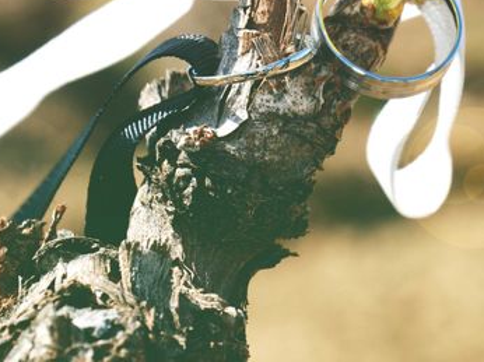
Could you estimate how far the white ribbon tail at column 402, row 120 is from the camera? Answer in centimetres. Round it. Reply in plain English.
The depth is 21 cm.

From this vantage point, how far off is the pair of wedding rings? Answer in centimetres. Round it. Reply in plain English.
Approximately 18 cm.

